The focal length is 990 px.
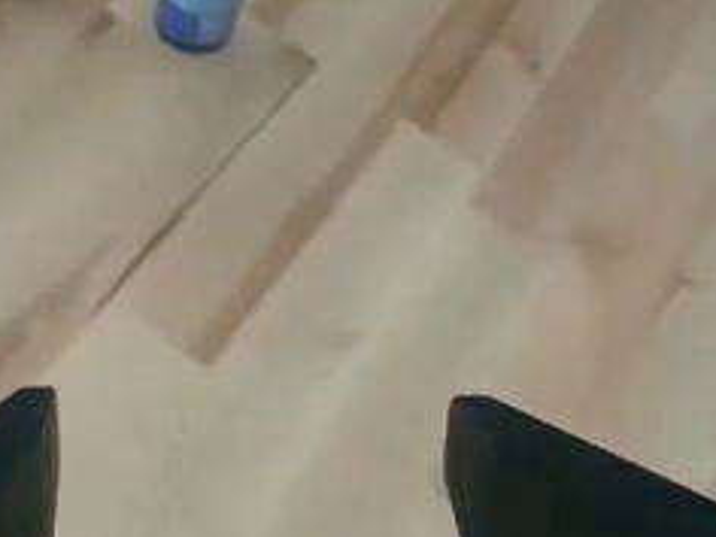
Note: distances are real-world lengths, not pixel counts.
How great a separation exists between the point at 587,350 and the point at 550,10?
18.8cm

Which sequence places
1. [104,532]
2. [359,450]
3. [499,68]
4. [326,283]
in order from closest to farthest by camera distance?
1. [104,532]
2. [359,450]
3. [326,283]
4. [499,68]

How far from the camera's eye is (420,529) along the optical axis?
351mm

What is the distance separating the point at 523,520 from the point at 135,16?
0.371 meters

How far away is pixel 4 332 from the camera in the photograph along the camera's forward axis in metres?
0.330

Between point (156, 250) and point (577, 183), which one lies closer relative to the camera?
point (156, 250)

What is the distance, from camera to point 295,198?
40.2cm

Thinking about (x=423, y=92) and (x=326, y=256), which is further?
(x=423, y=92)

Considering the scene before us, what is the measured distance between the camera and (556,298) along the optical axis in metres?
0.422

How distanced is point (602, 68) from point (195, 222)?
0.752ft

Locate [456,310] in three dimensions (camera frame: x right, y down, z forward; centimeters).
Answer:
(3.7, 1.7, 40.2)

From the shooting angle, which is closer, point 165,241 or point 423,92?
point 165,241

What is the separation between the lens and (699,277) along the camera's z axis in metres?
0.455

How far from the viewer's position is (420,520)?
0.353 meters

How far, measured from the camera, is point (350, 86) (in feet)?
1.451

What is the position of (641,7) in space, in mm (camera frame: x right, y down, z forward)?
(141, -133, 536)

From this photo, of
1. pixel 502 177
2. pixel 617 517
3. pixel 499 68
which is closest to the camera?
pixel 617 517

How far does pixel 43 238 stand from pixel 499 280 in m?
0.184

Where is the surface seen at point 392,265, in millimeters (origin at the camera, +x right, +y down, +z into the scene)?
(12, -1, 402)

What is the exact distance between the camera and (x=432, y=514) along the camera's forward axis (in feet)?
1.167

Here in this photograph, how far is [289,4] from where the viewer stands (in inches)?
17.89

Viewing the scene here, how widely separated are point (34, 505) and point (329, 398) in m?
0.276

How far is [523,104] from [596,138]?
1.42 inches
